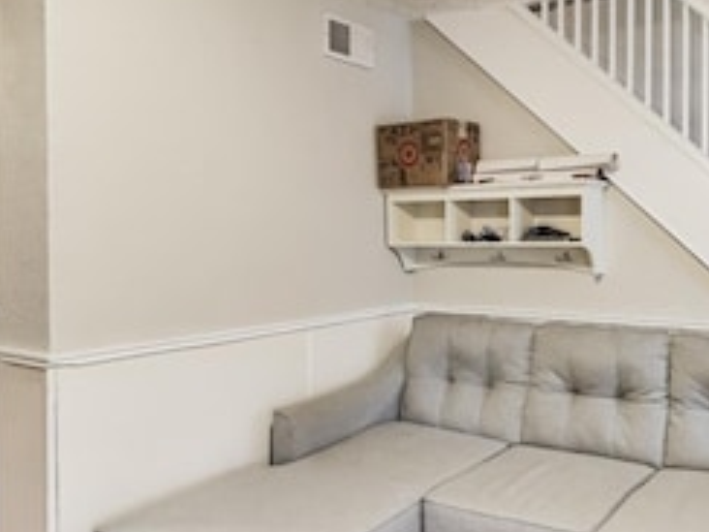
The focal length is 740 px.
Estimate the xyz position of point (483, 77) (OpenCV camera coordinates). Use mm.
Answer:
(624, -854, 3397)

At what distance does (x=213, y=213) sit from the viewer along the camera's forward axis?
109 inches

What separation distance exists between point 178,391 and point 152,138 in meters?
0.83

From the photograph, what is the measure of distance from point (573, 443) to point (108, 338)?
1.63 meters

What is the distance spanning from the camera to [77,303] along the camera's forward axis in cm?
237

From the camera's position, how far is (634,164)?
2886mm

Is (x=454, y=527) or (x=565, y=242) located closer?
(x=454, y=527)

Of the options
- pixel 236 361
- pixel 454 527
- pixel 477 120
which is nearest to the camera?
pixel 454 527

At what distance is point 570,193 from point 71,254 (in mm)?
1822

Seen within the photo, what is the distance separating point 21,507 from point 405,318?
5.91ft

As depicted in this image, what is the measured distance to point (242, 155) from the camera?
2877 mm

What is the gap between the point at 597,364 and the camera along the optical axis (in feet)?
8.81

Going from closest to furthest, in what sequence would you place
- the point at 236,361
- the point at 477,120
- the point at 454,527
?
the point at 454,527, the point at 236,361, the point at 477,120

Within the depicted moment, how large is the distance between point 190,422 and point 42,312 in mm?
603

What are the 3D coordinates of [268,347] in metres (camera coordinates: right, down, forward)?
(-0.30, 0.32, 2.93)

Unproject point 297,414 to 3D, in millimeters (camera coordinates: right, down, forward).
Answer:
(-180, 556, 2777)

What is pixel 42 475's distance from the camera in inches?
90.6

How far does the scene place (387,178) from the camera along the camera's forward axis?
3.43 meters

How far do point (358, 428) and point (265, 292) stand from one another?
0.65 m

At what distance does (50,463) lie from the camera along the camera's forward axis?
2.29 metres

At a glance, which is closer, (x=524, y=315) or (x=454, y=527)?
(x=454, y=527)

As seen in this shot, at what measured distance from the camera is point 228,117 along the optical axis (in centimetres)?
282
